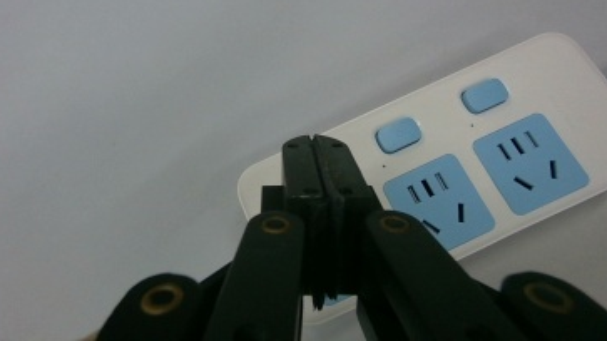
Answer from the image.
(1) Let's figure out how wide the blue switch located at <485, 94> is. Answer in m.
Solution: 0.012
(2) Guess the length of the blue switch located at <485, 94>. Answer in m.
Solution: 0.019
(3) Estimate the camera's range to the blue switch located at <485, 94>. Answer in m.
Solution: 0.157
